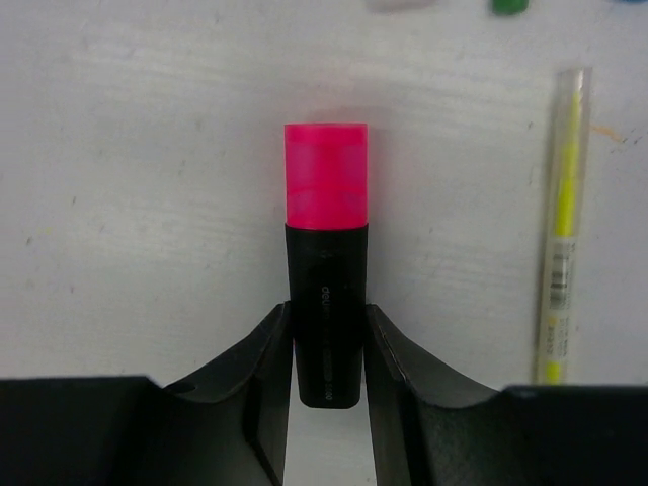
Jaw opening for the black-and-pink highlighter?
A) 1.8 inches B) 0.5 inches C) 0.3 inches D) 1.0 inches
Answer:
D
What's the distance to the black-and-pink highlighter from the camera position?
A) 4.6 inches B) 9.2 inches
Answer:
A
